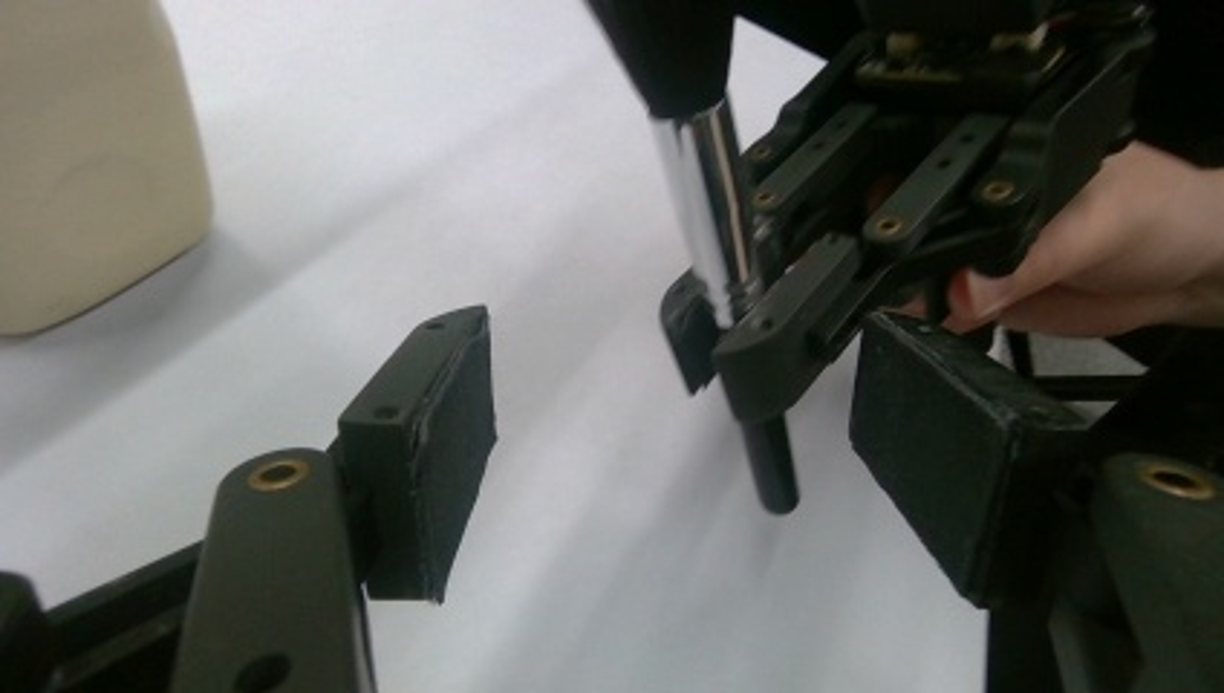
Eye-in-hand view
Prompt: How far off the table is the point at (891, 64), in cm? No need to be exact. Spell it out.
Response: Thirteen centimetres.

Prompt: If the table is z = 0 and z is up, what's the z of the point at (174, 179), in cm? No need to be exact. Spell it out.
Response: Four centimetres.

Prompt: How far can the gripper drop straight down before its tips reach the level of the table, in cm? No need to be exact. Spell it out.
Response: Eleven centimetres.

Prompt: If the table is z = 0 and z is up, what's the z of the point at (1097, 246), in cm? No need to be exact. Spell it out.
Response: Eleven centimetres.

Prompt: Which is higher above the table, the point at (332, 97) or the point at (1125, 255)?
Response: The point at (1125, 255).

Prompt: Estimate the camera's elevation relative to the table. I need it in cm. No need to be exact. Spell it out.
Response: Nineteen centimetres.

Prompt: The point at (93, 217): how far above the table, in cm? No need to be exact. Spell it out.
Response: Four centimetres.

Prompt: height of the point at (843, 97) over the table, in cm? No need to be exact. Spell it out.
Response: Eleven centimetres.

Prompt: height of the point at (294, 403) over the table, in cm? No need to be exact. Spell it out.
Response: Zero centimetres.

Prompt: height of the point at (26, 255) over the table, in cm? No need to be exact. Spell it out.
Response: Four centimetres.

